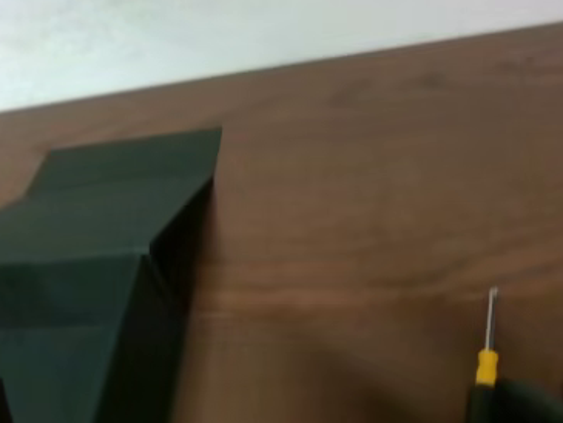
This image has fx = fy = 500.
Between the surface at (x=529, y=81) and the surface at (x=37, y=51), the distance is 0.53 meters.
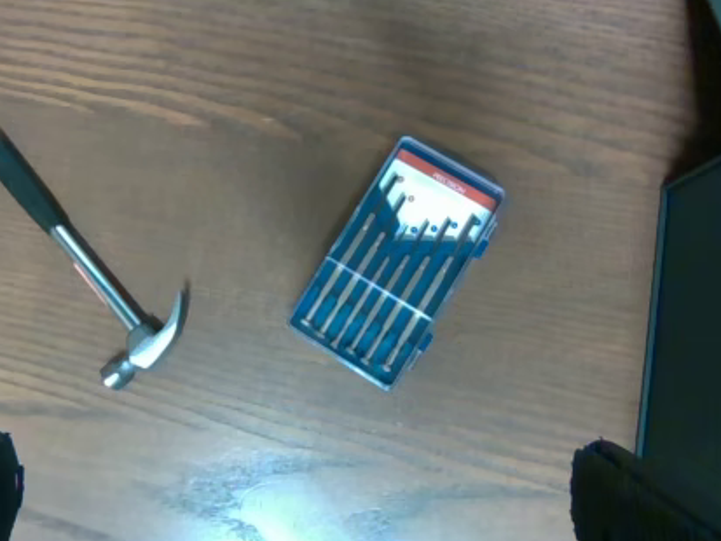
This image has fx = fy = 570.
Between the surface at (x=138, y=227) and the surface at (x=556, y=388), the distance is 0.26 meters.
